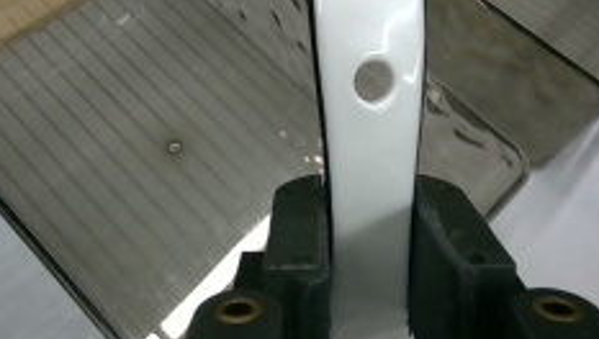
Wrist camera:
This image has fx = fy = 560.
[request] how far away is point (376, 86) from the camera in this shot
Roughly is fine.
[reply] That's 8 centimetres.
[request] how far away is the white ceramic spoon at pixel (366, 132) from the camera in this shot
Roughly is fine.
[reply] That's 8 centimetres.
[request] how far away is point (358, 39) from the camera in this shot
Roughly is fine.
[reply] That's 8 centimetres.
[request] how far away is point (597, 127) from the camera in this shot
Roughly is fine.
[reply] That's 32 centimetres.
